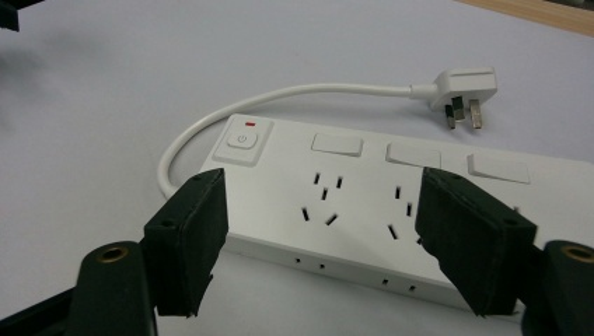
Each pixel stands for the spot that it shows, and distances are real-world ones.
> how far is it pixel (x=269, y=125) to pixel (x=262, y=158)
around 2.7 centimeters
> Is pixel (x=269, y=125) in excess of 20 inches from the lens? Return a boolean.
false
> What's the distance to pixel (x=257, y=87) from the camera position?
around 26.6 centimeters
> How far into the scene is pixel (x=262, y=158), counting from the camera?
around 18.4 centimeters
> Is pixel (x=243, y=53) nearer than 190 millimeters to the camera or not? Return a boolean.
false
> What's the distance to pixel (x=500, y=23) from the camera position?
around 29.9 centimeters
